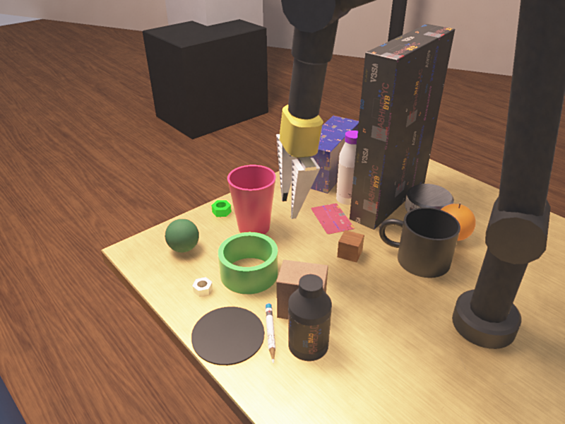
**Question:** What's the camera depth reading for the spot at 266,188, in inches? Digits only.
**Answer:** 31.2

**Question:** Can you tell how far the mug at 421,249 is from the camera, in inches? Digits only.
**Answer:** 29.2

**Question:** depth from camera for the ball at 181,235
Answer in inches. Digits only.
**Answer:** 30.9

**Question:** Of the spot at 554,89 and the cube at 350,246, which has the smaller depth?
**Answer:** spot at 554,89

